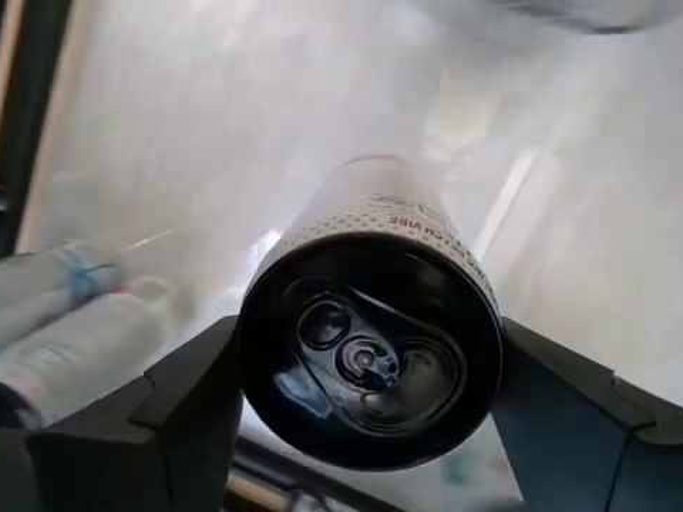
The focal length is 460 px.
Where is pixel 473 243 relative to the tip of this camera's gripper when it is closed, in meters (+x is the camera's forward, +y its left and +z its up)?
(0.191, -0.078, 0.028)

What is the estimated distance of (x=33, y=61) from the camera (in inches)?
11.67

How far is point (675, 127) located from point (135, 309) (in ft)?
1.097

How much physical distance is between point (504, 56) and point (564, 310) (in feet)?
0.541

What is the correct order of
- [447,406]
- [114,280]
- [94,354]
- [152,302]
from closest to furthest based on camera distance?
[447,406]
[94,354]
[152,302]
[114,280]

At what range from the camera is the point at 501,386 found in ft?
0.303

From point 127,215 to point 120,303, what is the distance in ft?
0.282

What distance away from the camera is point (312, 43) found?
28.3 centimetres

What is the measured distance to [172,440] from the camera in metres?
0.063

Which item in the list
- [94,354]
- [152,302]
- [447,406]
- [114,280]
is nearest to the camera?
[447,406]

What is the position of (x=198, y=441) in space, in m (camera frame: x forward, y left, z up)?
(0.072, 0.023, -0.029)

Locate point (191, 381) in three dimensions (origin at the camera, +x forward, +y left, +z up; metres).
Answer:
(0.071, 0.023, -0.020)

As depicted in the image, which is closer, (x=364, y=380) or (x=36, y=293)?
(x=364, y=380)

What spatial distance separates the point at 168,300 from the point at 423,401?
0.250 meters

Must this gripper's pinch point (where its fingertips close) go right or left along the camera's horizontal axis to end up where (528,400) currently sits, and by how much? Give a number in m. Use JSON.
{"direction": "right", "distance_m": 0.027}

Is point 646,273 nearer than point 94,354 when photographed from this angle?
No

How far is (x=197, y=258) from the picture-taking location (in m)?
0.324

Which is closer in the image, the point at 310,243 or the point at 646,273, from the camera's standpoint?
the point at 310,243

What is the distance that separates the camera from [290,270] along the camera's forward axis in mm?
87

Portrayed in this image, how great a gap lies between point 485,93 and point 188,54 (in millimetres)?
188

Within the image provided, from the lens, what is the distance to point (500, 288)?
30.6 centimetres

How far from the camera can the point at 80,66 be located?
0.302m

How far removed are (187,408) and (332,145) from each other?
0.814 ft

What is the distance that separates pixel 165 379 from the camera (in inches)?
2.81

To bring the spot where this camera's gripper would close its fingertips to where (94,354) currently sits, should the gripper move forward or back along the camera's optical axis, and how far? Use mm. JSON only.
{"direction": "forward", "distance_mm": 114}

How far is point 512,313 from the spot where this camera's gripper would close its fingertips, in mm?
227

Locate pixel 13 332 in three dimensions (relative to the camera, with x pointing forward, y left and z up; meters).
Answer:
(0.229, 0.168, -0.039)
